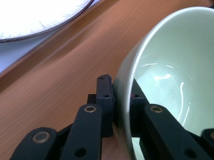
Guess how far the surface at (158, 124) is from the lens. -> It's 6.4 cm away.
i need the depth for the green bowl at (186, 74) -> It's roughly 18.5 cm from the lens.
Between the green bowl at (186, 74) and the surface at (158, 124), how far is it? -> Just about 14.6 cm.
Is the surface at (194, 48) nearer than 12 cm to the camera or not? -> nope
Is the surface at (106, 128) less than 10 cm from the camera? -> yep
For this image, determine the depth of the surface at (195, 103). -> Roughly 18.5 cm.
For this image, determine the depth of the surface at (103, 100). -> The depth is 8.1 cm.
